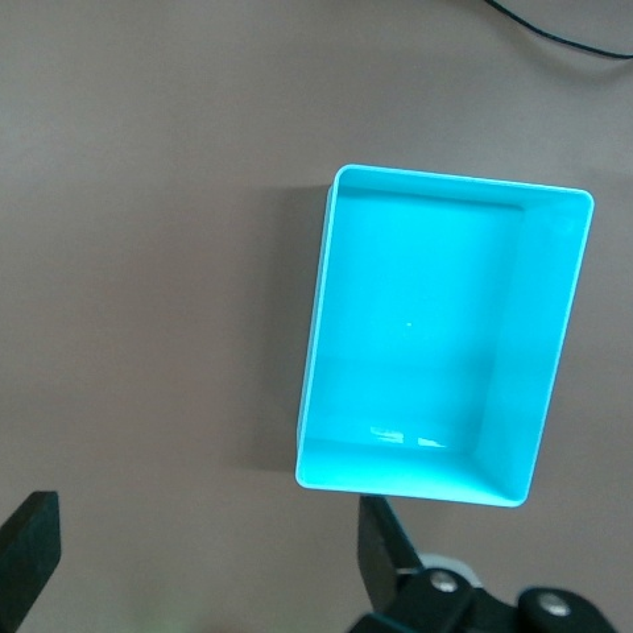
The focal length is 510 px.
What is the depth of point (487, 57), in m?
0.530
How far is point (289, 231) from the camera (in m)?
0.567
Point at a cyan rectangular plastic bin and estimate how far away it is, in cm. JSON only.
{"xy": [447, 277], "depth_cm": 57.7}
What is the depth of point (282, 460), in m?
0.620
